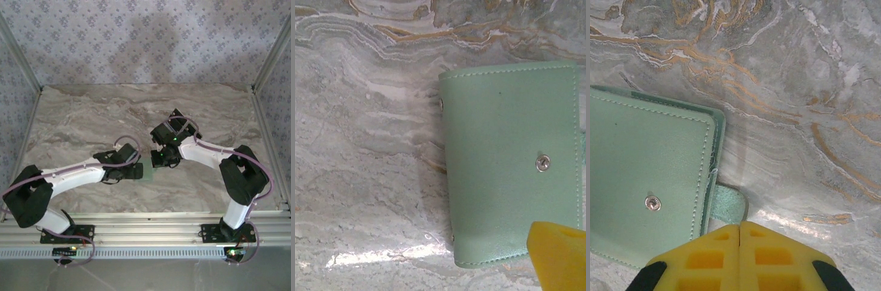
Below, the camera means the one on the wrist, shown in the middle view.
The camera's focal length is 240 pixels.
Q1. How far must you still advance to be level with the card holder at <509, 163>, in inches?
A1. 1.5 in

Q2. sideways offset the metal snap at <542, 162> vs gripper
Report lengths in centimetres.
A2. 7.1 cm to the right

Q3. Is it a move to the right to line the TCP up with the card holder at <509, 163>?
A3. Yes

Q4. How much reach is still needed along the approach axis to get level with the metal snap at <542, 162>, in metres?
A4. 0.041 m

